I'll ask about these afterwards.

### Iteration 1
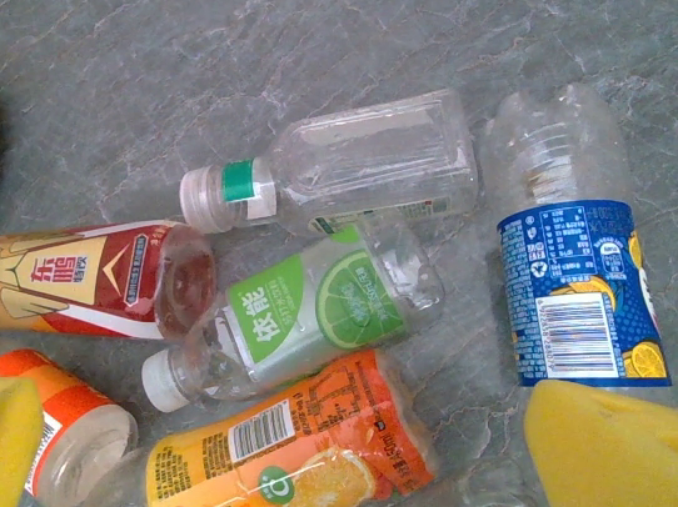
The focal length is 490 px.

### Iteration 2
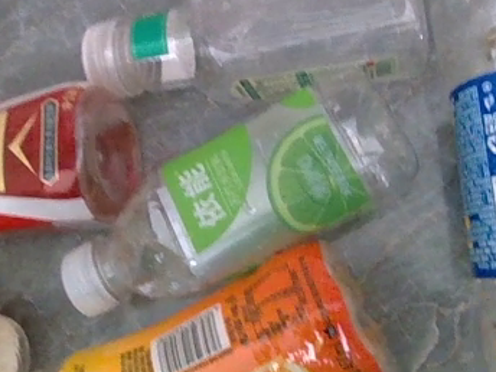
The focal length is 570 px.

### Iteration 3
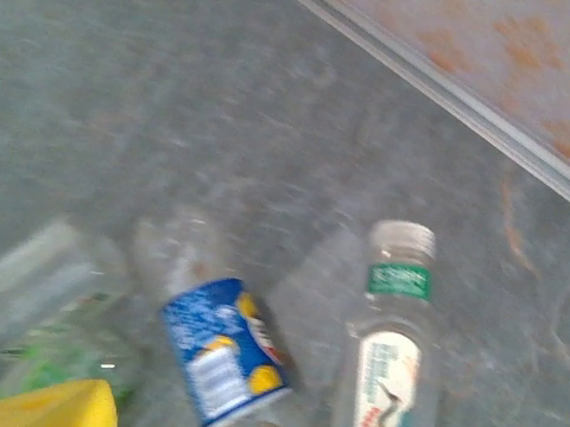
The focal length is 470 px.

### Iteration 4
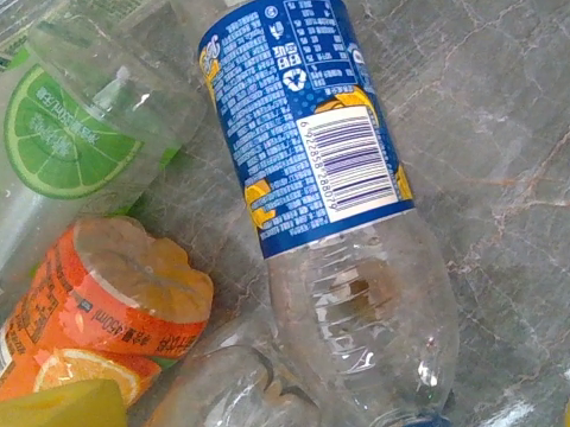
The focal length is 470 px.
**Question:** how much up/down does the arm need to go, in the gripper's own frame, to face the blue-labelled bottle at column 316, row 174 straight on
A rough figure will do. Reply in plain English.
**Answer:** Looking through the wrist camera, the vertical separation between the gripper's forward line and the blue-labelled bottle at column 316, row 174 is 1 in up.

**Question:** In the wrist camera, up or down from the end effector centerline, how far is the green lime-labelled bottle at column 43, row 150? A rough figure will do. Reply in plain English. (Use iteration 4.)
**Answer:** Aligning the fingers with the green lime-labelled bottle at column 43, row 150, as seen in the wrist camera, takes a vertical move of 1 in up.

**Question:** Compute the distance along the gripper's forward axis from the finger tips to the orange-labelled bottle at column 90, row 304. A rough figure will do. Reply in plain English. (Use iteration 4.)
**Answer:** The approach depth from the fingertips to the orange-labelled bottle at column 90, row 304 is about 2 in.

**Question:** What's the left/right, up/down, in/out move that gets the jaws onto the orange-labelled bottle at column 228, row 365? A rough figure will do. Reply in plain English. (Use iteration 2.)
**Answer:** Measured from the fingertips in the gripper frame, the orange-labelled bottle at column 228, row 365 lies 0 in right, 4 in down and 3 in forward.

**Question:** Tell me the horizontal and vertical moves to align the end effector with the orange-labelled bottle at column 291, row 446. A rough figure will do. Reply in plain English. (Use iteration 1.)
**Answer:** The lateral and vertical move bringing the gripper in line with the orange-labelled bottle at column 291, row 446 is 0 in right and 4 in down.

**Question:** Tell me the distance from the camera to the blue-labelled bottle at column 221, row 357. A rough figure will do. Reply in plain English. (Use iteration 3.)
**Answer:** The blue-labelled bottle at column 221, row 357 appears at a camera distance of 10 in.

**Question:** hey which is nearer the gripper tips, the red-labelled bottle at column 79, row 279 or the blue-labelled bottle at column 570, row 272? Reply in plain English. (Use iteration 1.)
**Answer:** Of the red-labelled bottle at column 79, row 279 and the blue-labelled bottle at column 570, row 272, the fingers are closer to the blue-labelled bottle.

